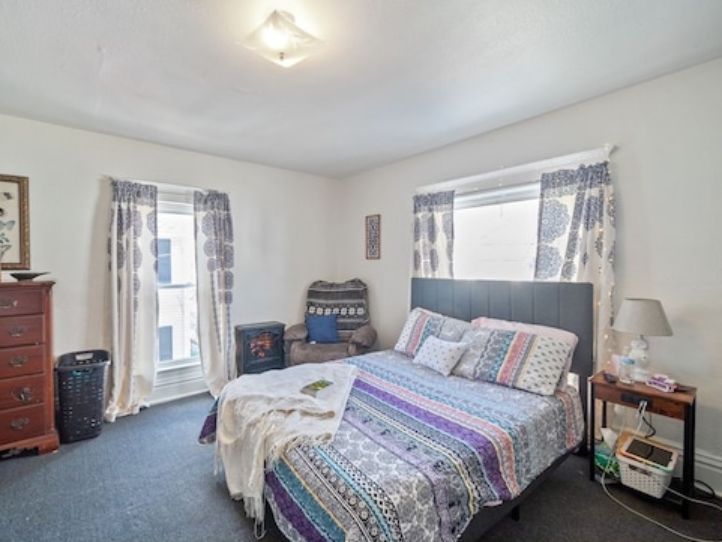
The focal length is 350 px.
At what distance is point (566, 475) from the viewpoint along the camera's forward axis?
2475mm

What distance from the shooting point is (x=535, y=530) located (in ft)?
6.31

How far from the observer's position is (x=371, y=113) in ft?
9.06

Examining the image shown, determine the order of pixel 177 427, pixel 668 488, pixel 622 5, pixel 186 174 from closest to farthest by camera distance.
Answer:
pixel 622 5, pixel 668 488, pixel 177 427, pixel 186 174

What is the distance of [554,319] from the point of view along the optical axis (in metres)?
2.82

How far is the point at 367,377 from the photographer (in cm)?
253

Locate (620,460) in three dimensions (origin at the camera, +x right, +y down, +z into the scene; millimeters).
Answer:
(1513, 1126, 2277)

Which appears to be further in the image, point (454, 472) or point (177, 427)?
point (177, 427)

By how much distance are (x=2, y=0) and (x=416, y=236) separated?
10.8 feet

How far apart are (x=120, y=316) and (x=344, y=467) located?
2.65 metres

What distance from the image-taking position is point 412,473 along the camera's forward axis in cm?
142

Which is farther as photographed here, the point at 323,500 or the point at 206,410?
the point at 206,410

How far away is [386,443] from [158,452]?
1.87m

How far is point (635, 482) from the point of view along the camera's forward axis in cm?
223

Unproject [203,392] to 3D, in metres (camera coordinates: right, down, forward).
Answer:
(-1.72, 1.31, 3.60)

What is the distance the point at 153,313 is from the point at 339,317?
203 centimetres

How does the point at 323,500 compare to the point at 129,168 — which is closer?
the point at 323,500

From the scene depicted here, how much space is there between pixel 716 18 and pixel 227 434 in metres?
3.28

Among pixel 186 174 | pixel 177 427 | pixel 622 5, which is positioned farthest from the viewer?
pixel 186 174

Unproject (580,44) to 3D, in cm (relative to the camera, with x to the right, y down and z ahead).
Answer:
(114, -120, 204)

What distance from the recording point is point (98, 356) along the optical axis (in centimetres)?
285

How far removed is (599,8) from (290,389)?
8.14 ft

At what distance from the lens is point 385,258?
13.8ft
